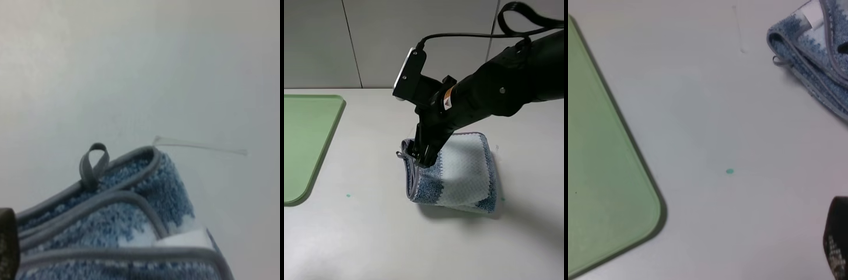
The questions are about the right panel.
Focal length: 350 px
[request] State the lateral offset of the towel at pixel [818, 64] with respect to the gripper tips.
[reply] 6.9 in to the right.
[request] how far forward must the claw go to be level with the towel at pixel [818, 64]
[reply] 12.2 in.
